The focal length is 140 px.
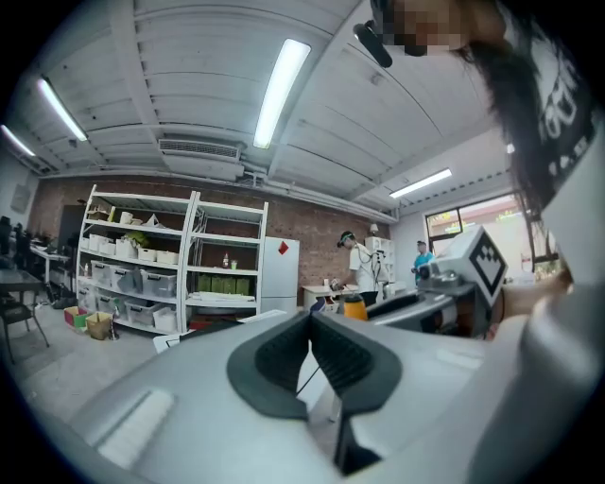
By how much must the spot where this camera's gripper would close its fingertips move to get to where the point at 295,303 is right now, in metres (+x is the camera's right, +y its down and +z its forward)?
(-0.156, 0.878, 1.900)

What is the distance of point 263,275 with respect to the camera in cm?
187.3

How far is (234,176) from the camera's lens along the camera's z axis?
2.22 meters

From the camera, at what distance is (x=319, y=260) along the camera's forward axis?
302.6 cm

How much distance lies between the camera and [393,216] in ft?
13.09

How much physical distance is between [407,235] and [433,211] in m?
1.03

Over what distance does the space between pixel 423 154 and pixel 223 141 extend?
10.333 ft

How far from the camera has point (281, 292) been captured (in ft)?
6.38

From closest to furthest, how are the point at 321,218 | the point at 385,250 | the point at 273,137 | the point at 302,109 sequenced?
the point at 302,109
the point at 273,137
the point at 321,218
the point at 385,250

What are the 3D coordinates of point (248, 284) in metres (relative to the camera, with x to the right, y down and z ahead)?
(-0.821, 0.618, 1.924)

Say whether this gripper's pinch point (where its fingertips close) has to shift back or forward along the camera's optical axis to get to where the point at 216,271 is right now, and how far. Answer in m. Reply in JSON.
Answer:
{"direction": "forward", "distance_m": 1.486}

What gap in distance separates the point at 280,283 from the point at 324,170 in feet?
7.04

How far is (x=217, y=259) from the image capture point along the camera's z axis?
2146 mm

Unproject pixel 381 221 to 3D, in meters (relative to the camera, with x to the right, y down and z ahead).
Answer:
(2.307, -0.592, 4.025)

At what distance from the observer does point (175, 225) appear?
192.8cm

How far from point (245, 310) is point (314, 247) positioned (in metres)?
1.79

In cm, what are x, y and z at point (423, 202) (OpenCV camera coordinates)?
(331.1, -107.5, 325.4)

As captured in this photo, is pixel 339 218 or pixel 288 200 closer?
pixel 288 200

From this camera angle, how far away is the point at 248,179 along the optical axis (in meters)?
2.46

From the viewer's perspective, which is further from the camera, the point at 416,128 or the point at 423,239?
the point at 423,239

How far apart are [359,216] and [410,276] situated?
2300 millimetres

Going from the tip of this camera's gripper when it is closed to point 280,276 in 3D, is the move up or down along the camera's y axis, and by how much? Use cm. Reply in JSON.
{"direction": "down", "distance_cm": 44.9}

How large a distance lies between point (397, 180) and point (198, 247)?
3962 millimetres

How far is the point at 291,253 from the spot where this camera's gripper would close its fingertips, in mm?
1997

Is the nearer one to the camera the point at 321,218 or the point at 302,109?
the point at 302,109

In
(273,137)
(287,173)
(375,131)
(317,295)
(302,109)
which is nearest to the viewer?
(302,109)

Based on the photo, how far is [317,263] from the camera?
2.99 m
